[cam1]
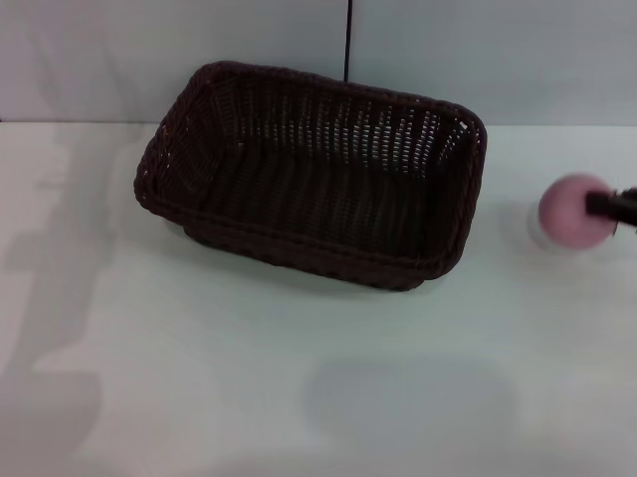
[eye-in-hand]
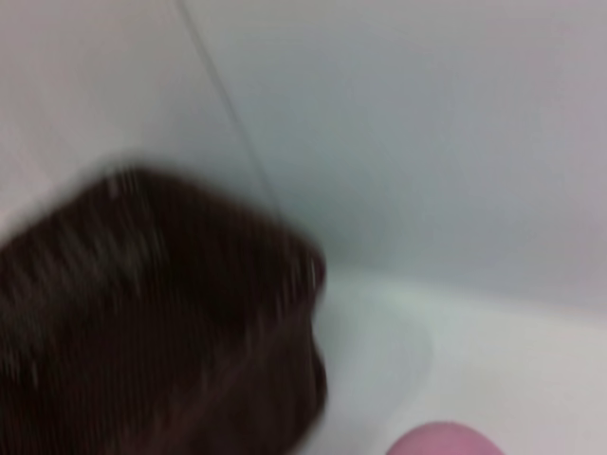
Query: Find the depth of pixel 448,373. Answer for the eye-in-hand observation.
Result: 40.7cm.
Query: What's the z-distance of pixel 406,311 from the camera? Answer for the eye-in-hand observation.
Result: 46.3cm.
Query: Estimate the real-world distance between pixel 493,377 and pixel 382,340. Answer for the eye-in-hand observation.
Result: 8.9cm.
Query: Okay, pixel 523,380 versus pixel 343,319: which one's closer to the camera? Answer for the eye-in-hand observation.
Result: Pixel 523,380.
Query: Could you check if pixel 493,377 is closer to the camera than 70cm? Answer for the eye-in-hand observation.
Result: Yes.
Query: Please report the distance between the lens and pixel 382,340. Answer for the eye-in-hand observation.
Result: 44.8cm.
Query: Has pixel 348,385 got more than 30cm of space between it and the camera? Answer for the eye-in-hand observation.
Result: Yes.
